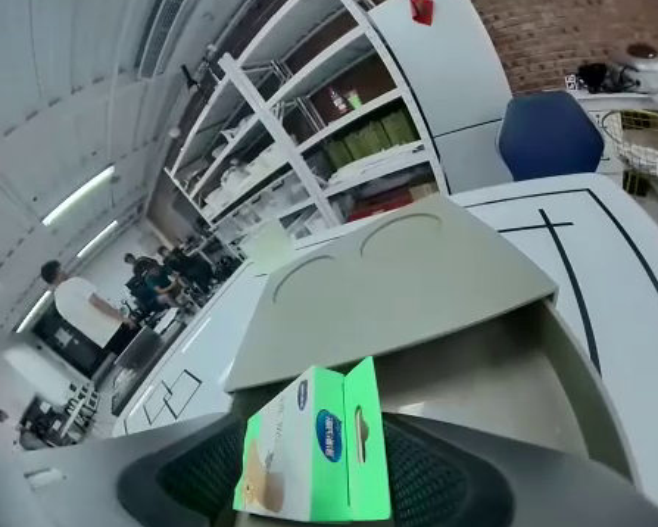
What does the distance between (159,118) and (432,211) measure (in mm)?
4343

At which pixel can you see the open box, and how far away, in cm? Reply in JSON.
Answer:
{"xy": [505, 362], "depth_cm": 10.9}

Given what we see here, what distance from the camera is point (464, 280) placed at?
13.0cm

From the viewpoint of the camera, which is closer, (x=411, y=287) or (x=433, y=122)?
(x=411, y=287)

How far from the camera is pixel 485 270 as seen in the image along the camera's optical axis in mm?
128

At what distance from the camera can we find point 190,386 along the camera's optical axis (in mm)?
271

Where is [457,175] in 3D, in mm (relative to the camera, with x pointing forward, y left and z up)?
(1344, -823, 582)

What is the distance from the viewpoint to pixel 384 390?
0.437ft

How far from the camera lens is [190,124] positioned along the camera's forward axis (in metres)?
2.769

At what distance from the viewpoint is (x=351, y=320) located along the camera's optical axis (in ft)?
0.500

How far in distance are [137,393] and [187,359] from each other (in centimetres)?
19.9

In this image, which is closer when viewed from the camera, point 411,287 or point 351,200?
point 411,287

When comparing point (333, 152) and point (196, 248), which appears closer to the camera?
point (333, 152)

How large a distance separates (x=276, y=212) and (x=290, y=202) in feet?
0.891

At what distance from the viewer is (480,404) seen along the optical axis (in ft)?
0.319

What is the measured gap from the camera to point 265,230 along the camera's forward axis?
1.128 feet

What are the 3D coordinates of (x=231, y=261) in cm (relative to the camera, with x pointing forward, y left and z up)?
(336.5, 154.1, 6.6)

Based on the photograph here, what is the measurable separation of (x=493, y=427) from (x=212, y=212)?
3.254 m
